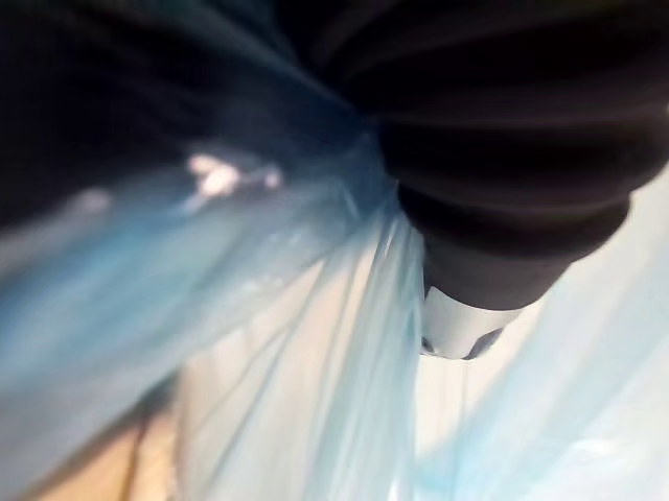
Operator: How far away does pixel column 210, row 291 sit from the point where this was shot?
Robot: approximately 81 mm
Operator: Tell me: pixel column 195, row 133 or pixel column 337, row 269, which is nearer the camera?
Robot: pixel column 195, row 133
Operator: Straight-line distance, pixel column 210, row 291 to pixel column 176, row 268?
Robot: approximately 10 mm
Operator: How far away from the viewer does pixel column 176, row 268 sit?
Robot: approximately 76 mm
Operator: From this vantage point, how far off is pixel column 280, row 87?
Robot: approximately 76 mm
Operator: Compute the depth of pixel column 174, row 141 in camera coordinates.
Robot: approximately 68 mm
